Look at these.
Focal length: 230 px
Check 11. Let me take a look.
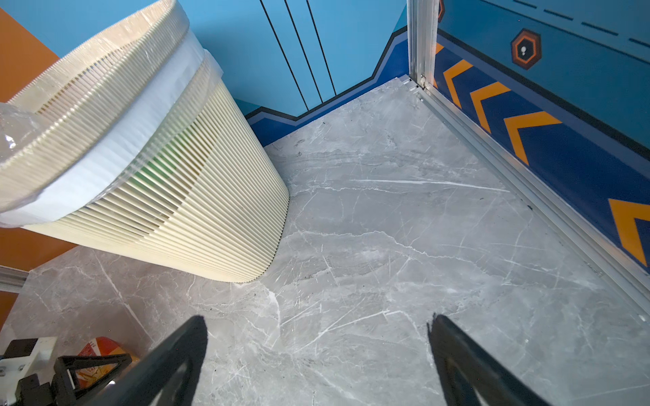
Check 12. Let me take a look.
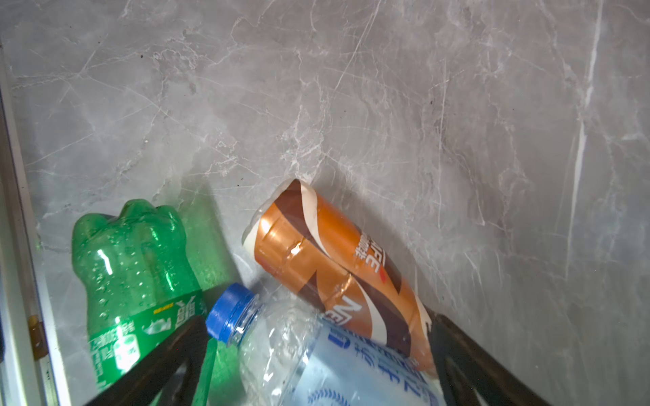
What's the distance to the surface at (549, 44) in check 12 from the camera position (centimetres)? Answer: 21.9cm
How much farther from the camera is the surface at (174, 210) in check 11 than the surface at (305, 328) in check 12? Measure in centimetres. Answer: 9.2cm
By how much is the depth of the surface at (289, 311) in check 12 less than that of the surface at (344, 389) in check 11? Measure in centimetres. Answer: 13.2cm
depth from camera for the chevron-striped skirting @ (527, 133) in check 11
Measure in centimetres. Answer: 34.2cm
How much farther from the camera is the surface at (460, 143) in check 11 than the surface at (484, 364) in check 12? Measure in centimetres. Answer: 31.1cm
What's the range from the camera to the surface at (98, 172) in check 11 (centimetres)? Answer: 16.6cm
